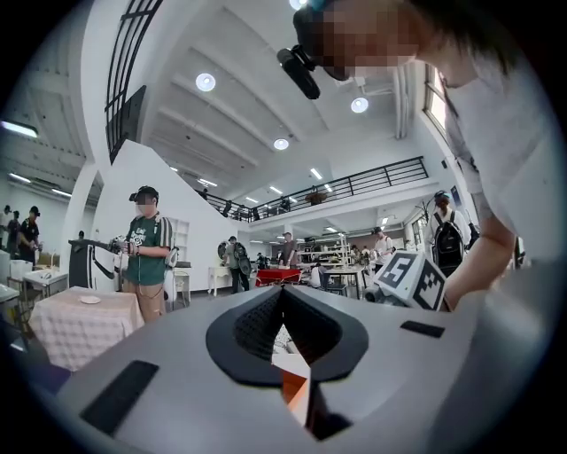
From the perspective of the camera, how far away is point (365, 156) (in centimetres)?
311.7

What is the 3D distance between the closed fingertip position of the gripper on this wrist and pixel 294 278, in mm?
2383

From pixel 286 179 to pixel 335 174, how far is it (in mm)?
1757

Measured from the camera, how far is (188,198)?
2429mm

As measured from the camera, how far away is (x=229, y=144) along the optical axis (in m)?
3.73

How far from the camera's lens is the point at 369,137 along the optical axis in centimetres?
300.4

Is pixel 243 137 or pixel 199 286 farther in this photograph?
pixel 243 137

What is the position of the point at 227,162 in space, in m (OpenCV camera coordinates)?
(-1.968, -2.252, 4.402)

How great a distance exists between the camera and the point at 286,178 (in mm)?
4622

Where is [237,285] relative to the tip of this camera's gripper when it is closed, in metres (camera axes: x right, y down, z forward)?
(-0.989, 1.294, 2.666)

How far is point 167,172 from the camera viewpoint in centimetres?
203.7

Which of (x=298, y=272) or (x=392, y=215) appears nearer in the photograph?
(x=298, y=272)

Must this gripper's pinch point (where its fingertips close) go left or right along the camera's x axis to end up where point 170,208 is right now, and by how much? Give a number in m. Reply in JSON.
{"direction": "left", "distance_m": 2.097}

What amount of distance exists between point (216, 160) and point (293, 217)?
3376 mm

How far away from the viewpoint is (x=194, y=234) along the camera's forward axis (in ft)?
8.21

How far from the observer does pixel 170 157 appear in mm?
3468

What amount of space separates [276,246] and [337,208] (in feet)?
9.18

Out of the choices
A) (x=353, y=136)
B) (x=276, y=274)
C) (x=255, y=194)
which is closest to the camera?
(x=276, y=274)

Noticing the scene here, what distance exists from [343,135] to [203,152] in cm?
445.5

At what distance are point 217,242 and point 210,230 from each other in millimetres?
348

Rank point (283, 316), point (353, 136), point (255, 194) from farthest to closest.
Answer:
point (255, 194) → point (353, 136) → point (283, 316)

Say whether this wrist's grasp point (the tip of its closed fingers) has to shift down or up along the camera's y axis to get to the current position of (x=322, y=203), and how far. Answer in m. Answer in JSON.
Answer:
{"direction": "up", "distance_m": 0.606}

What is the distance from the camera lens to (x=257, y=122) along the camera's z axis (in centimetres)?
332.2

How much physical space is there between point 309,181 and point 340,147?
63.96 inches

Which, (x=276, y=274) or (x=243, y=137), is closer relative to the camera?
(x=276, y=274)

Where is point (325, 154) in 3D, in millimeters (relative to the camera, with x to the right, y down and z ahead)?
(1316, -2114, 3661)

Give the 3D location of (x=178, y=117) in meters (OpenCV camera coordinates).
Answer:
(-2.707, -2.824, 2.416)
